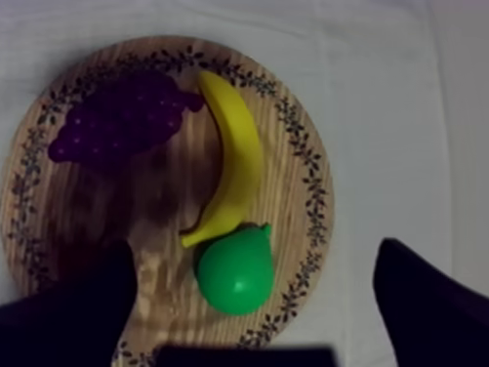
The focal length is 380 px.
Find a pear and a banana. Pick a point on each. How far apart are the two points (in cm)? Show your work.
Pear: pixel (237, 270), depth ≈ 28.7 cm
Banana: pixel (233, 166), depth ≈ 30.6 cm
Gap across the image ≈ 8.1 cm
Depth gap = 30.6 − 28.7 = 1.9 cm
Total distance = √(gap across the image² + depth gap²) = √(8.1² + 1.9²) = 8.3 cm
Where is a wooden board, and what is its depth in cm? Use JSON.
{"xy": [19, 195], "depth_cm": 25.2}
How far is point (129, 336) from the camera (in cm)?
29.4
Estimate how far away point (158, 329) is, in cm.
30.8
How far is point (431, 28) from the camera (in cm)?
45.1
